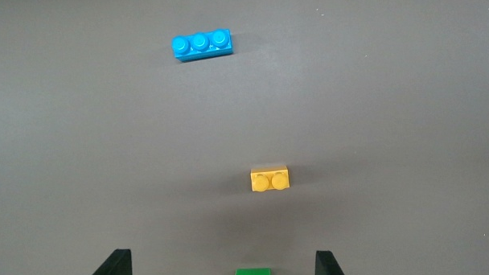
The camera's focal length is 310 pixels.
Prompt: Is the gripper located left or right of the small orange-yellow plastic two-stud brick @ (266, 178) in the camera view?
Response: Left.

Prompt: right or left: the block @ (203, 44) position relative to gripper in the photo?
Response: Left.

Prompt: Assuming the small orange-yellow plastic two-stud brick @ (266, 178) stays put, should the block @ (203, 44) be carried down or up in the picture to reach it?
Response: Down.

